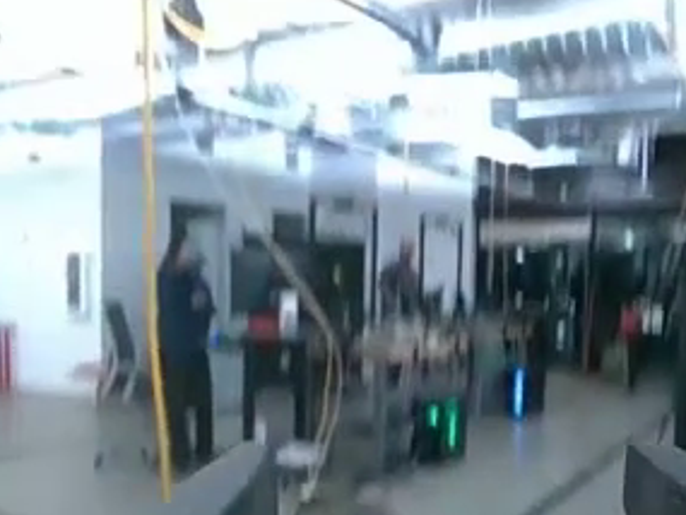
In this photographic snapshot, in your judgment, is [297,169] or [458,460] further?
[297,169]

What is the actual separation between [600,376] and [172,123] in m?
3.858

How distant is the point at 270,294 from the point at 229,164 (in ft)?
4.172

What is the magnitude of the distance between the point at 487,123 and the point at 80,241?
10.761 ft

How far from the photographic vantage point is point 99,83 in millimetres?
5919

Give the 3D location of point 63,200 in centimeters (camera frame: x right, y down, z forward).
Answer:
(-217.1, -42.7, 620.2)

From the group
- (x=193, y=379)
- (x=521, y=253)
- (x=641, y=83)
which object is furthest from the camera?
(x=521, y=253)

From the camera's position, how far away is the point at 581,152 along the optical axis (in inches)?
240.86

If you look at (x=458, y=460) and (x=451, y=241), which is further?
(x=451, y=241)

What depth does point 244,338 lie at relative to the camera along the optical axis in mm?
4875

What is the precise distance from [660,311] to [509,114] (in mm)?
1991

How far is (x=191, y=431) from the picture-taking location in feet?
15.877

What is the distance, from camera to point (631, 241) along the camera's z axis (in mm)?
6111

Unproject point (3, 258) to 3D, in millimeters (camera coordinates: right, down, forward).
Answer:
(-2630, 21, 6145)

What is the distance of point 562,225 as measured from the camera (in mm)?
6129

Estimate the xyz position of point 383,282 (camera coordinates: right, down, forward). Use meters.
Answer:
(0.308, 0.198, 5.820)

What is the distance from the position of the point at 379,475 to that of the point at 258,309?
130.5 centimetres

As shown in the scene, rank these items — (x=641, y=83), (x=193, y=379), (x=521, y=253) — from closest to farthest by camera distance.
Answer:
(x=193, y=379) < (x=641, y=83) < (x=521, y=253)

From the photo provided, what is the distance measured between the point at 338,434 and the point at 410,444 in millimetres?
509

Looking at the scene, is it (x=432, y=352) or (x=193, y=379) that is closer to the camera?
(x=193, y=379)

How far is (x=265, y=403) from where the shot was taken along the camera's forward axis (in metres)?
5.319

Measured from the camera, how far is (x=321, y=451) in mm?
4932

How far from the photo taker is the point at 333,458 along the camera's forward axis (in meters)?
5.049
